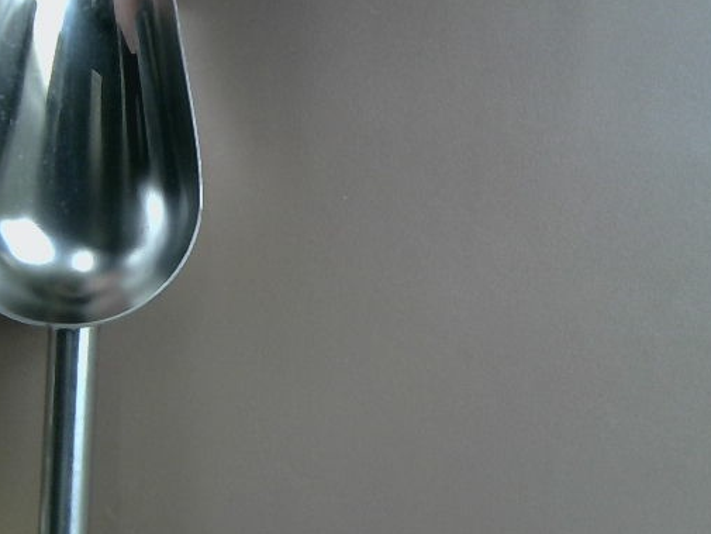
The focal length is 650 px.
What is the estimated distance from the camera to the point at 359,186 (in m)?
0.298

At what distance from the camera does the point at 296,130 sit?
0.958ft

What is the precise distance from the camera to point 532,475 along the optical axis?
0.324 m

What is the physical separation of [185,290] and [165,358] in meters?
0.033

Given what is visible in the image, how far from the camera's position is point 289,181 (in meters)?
0.295

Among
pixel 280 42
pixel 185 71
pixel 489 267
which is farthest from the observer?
pixel 489 267

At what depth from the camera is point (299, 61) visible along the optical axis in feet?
0.946

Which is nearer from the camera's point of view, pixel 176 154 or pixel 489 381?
pixel 176 154

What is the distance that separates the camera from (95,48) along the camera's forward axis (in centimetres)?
27.0

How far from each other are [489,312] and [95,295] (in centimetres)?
17.6

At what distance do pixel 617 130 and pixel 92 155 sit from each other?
23.7 cm

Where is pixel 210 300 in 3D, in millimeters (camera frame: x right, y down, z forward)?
(-66, 15, 298)

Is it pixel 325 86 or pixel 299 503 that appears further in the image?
pixel 299 503

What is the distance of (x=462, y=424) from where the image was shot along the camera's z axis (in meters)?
0.317

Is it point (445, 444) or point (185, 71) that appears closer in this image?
point (185, 71)

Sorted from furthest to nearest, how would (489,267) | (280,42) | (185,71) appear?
(489,267), (280,42), (185,71)

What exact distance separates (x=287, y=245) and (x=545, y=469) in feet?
0.552

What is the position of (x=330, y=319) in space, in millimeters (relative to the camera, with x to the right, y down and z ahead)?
(-12, 24, 304)

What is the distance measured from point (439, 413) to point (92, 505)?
0.169 m

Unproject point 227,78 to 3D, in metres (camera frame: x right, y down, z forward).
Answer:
(-0.057, -0.084, 0.286)

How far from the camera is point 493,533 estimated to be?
0.326 meters

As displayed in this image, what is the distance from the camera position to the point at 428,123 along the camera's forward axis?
297 millimetres

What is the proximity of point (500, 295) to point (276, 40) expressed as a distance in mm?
156
